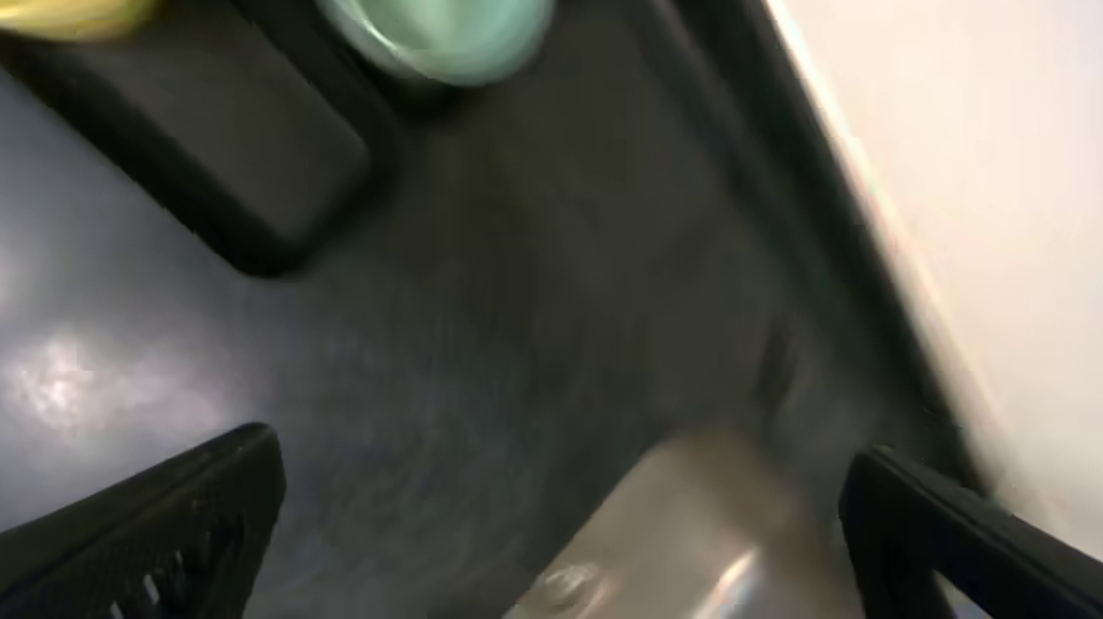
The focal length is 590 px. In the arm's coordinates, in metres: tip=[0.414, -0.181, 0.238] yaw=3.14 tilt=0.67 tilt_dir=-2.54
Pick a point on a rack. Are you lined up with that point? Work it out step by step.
Rack: pixel (198, 136)
Going straight down, the gripper lands at: (310, 323)
Error right in the picture: about -0.043 m
Error up in the picture: about 0.084 m
Picture right, in the arm's axes = (cos(yaw), sin(yaw)) = (cos(3.14), sin(3.14)) = (-1.000, 0.002)
Picture up, in the arm's axes = (-sin(yaw), cos(yaw)) = (-0.002, -1.000)
Move = error right * picture right + error up * picture up = -0.043 * (-1.000, 0.002) + 0.084 * (-0.002, -1.000) = (0.043, -0.084) m
New position = tip + move = (0.414, -0.181) + (0.043, -0.084) = (0.457, -0.265) m
Length of the move = sqrt(0.043^2 + (-0.084)^2) = 0.094 m
Lined up (within 0.02 m)? 0.094 >= 0.02, so no
